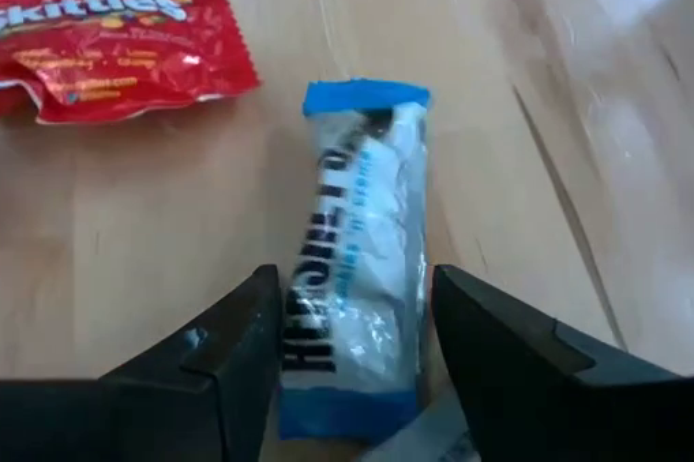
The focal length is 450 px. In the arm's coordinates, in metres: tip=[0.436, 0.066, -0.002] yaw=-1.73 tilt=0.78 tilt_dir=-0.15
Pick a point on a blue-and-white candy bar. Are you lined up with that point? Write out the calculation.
Blue-and-white candy bar: pixel (356, 231)
Going straight down, the gripper lands at: (370, 291)
Error right in the image ≈ -0.005 m
Error up in the image ≈ 0.009 m
Image right, in the arm's axes = (cos(yaw), sin(yaw)) = (cos(-1.73), sin(-1.73)) = (-0.159, -0.987)
Image up, in the arm's axes = (-sin(yaw), cos(yaw)) = (0.987, -0.159)
Move = error right × image right + error up × image up = -0.005 × (-0.159, -0.987) + 0.009 × (0.987, -0.159) = (0.010, 0.004) m
Goal = tip + move = (0.436, 0.066) + (0.010, 0.004) = (0.446, 0.070) m
Distance to move = √(0.010² + 0.004²) = 0.011 m
Lined up (within 0.02 m)? 0.011 < 0.02, so yes
